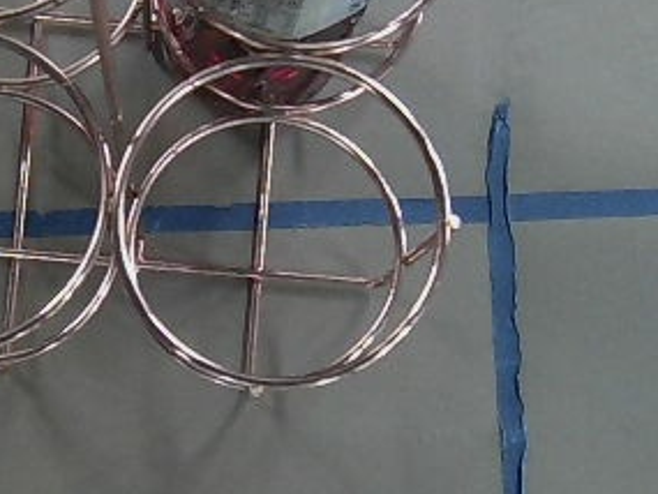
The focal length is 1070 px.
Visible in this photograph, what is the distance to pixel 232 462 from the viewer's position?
1.236 ft

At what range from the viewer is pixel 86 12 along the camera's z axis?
0.395 metres

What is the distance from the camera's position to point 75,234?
0.383 meters

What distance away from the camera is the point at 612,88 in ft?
1.360

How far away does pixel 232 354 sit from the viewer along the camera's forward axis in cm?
38.3

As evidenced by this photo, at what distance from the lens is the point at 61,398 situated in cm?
37.3

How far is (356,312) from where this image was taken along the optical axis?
391 millimetres

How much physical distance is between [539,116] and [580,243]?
0.160 feet

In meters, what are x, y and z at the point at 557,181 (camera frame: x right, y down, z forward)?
(0.082, -0.023, 0.407)

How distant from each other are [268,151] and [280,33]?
11.0 cm

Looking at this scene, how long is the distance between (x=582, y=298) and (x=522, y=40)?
0.098 m

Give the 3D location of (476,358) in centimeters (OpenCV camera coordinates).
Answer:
(5.3, 4.1, 39.3)

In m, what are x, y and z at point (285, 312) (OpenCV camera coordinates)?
(-0.016, 0.024, 0.387)

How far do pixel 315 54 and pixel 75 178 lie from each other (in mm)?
130

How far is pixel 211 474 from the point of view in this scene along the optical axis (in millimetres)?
375

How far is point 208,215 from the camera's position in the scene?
0.390 m

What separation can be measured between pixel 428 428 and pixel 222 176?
0.117 meters

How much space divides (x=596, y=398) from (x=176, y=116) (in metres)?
0.182
